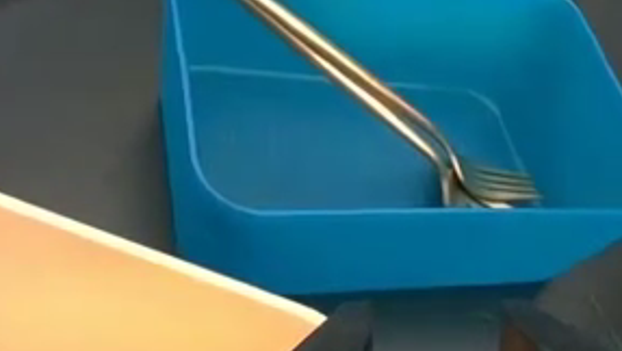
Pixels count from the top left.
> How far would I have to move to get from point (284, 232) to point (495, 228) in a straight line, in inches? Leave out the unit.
3.0
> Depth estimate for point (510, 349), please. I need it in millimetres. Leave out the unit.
94
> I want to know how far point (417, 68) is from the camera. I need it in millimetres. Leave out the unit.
341
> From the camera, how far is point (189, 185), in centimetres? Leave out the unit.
21.0
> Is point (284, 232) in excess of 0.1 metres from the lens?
yes
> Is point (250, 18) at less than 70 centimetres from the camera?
yes
